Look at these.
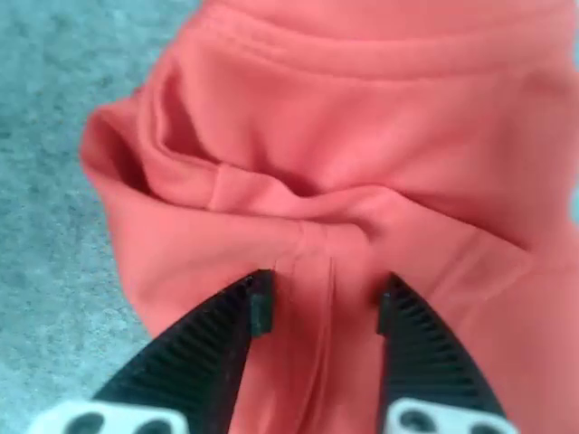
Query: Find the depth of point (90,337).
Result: Approx. 13.6 cm.
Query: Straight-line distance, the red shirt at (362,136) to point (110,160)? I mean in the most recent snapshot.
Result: Approx. 7.1 cm.
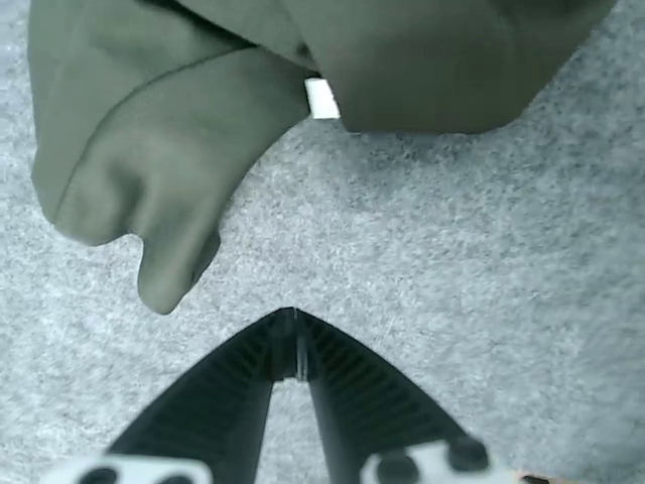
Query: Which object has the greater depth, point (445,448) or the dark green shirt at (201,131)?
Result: The dark green shirt at (201,131).
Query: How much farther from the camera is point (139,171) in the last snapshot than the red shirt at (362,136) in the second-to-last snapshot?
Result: 2.5 cm.
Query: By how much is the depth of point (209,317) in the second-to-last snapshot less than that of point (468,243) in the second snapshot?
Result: 7.6 cm.
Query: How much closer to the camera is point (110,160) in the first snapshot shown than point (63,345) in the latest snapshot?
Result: 8.5 cm.
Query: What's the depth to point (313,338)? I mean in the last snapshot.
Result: Approx. 11.9 cm.
